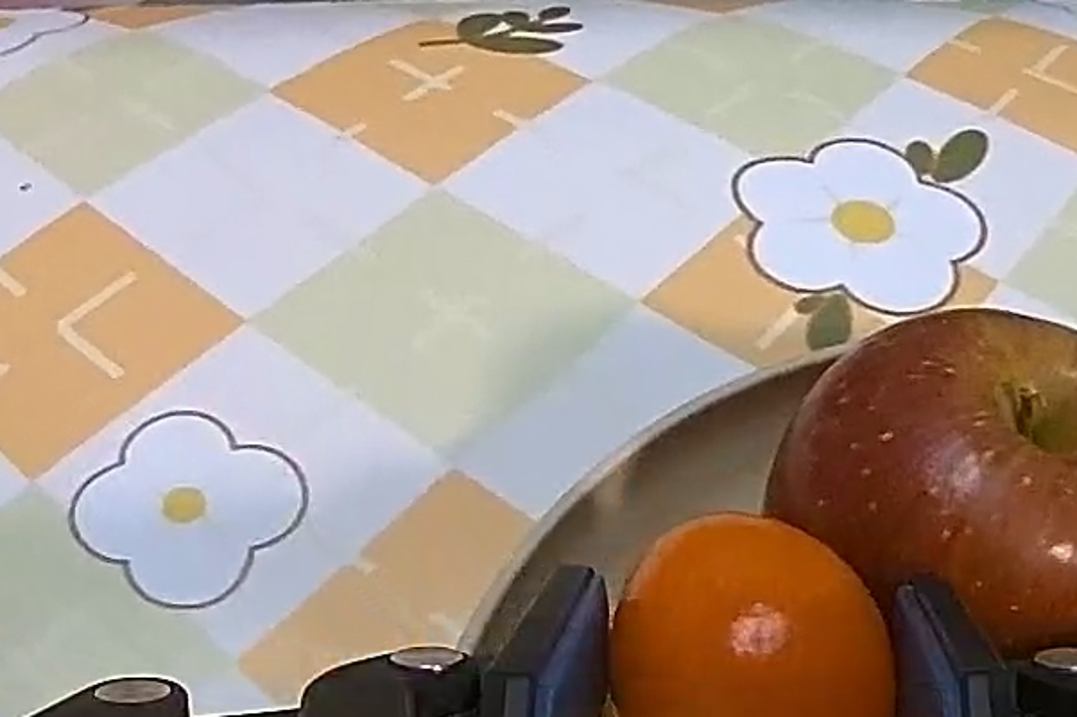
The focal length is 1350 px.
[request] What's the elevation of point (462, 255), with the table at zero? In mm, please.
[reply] 0mm.
